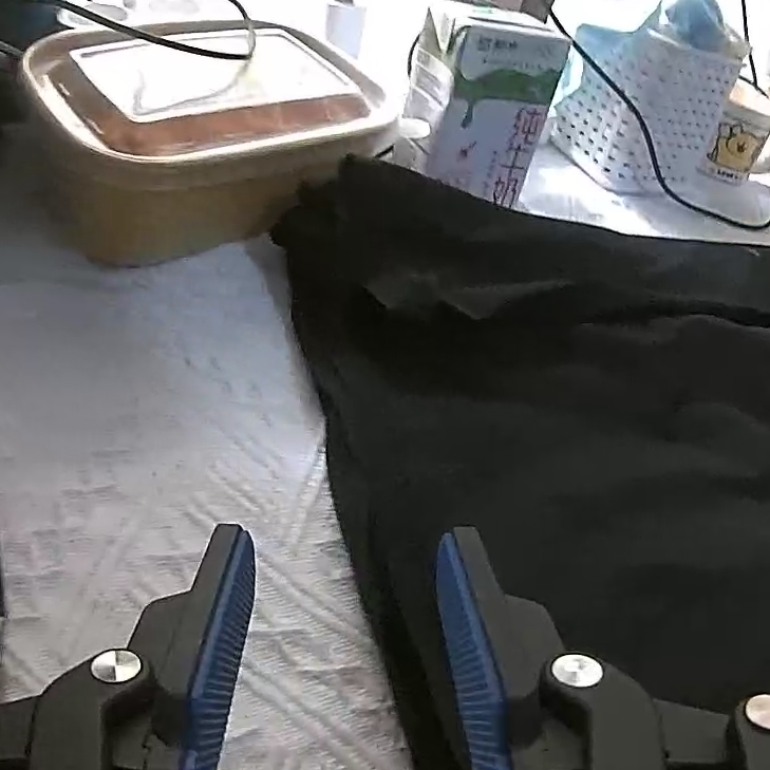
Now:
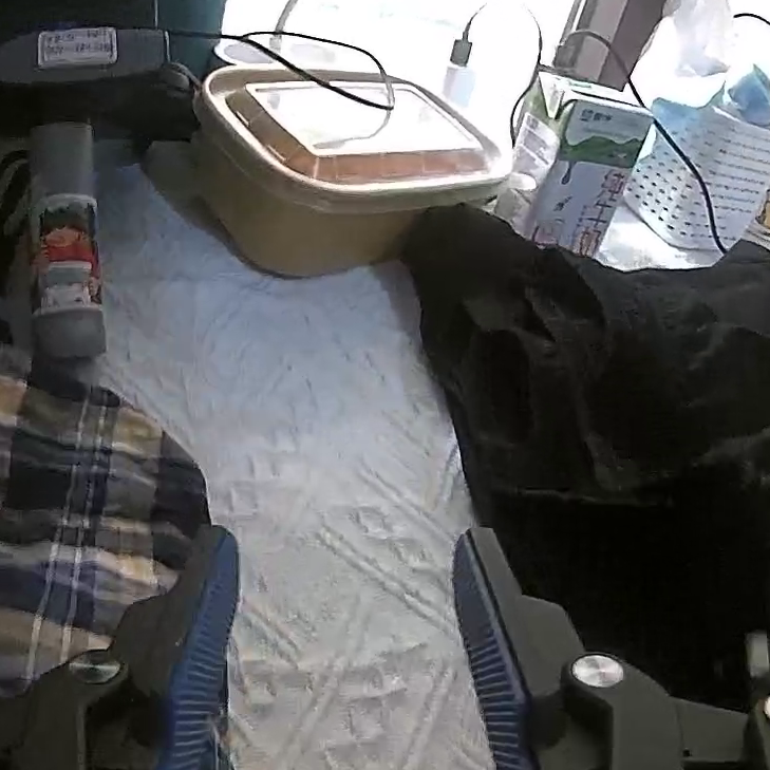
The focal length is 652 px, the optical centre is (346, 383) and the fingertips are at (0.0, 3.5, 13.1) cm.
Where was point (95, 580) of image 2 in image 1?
out of view
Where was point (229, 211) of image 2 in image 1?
[60, 198]
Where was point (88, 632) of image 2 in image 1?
out of view
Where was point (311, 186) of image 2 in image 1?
[126, 161]
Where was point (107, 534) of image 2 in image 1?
out of view
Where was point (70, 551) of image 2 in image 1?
out of view
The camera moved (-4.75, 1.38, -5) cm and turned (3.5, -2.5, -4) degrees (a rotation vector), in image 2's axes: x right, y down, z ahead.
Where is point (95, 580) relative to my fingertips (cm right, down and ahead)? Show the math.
In image 1: out of view, so can't triangulate
Estimated depth ≈ 14.8 cm
Right of the camera ≈ -6.2 cm
Down from the camera ≈ 4.9 cm
Offset = (right, down, depth) − fingertips = (-6.2, 4.9, 14.8) − (0.0, 3.5, 13.1) = (-6.2, 1.4, 1.7) cm
If I closed now, would that point be between the fingertips? no
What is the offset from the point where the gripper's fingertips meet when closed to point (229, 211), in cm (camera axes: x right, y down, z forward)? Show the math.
In image 1: (60, 198)
Lens distortion: too large to triangulate
Estimated depth ≈ 30.3 cm
Right of the camera ≈ -5.6 cm
Down from the camera ≈ -8.3 cm
Offset = (right, down, depth) − fingertips = (-5.6, -8.3, 30.3) − (0.0, 3.5, 13.1) = (-5.6, -11.8, 17.2) cm
If I closed now, would that point be between the fingertips? no
